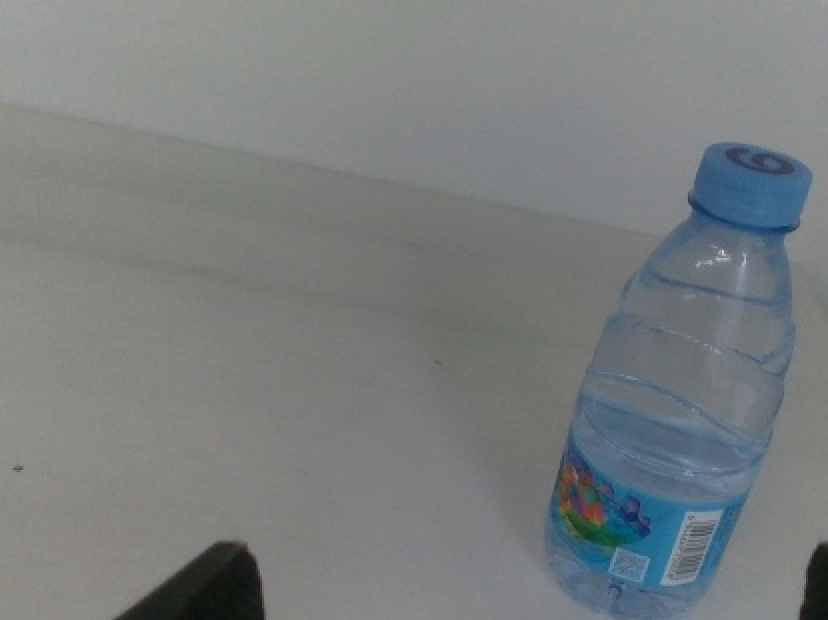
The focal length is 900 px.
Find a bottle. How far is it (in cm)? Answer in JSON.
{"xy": [679, 401], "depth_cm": 26.7}
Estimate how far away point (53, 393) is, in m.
0.37
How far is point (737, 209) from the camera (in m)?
0.23
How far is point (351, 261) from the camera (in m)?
0.51
